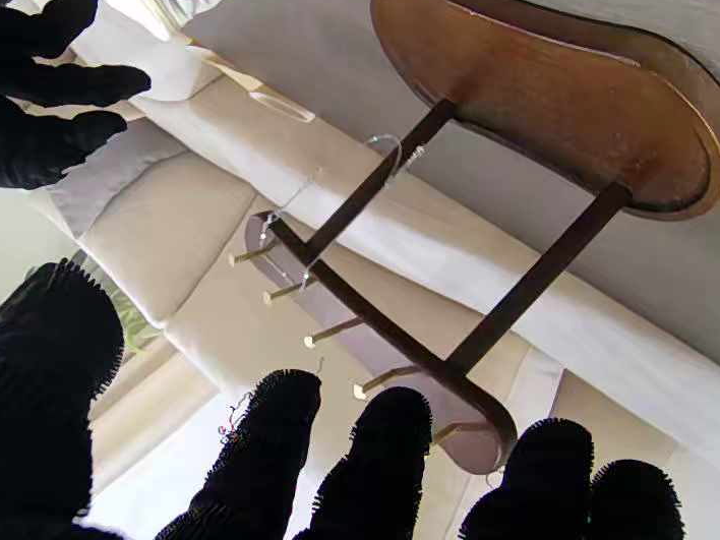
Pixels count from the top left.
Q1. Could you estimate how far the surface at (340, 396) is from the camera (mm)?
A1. 521 mm

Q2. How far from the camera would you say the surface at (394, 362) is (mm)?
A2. 332 mm

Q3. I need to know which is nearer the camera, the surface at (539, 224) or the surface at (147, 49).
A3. the surface at (539, 224)

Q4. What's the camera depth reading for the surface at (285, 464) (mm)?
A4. 114 mm

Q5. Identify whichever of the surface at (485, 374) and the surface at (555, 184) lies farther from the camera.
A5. the surface at (485, 374)

